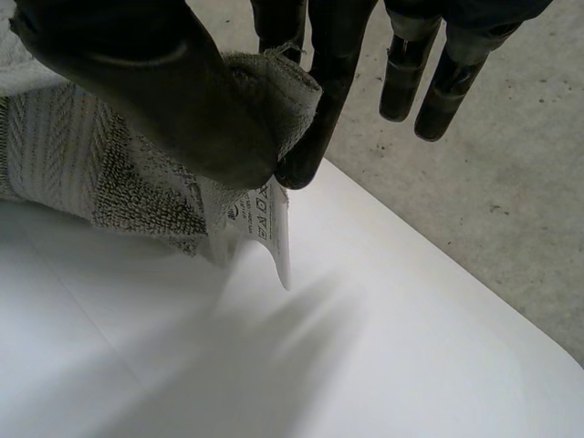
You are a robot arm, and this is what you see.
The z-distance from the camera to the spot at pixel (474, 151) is 56.1 cm.
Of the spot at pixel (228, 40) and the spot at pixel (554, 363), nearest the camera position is the spot at pixel (554, 363).
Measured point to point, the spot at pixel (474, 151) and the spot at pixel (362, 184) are 18.9 cm apart.
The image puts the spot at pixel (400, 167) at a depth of 61.9 cm.
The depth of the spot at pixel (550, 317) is 54.6 cm.
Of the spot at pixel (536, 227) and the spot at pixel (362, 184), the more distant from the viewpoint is the spot at pixel (362, 184).
